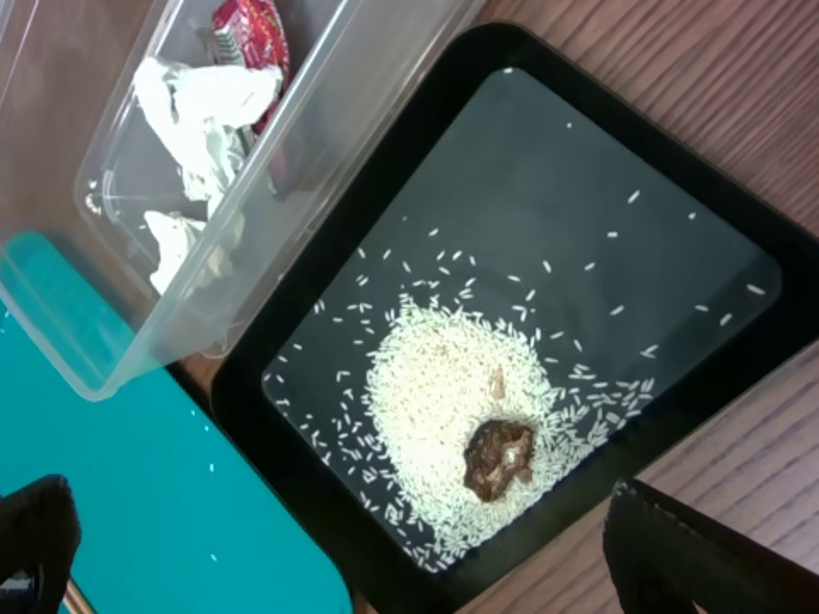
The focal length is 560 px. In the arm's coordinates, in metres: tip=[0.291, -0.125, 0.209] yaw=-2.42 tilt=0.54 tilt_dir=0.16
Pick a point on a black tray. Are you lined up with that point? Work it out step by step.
Black tray: at (795, 266)
Where the gripper would land: (531, 318)
Offset right in the image ≈ 0.106 m
Offset up in the image ≈ 0.031 m
Image right, in the arm's axes = (cos(yaw), sin(yaw)) = (cos(-2.42), sin(-2.42)) = (-0.751, -0.661)
Image up, in the arm's axes = (-sin(yaw), cos(yaw)) = (0.661, -0.751)
Move = offset right × image right + offset up × image up = 0.106 × (-0.751, -0.661) + 0.031 × (0.661, -0.751) = (-0.059, -0.093) m
New position = tip + move = (0.291, -0.125) + (-0.059, -0.093) = (0.232, -0.218) m
Length of the move = √((-0.059)² + (-0.093)²) = 0.110 m
Lined up (within 0.02 m)? 0.110 ≥ 0.02, so no
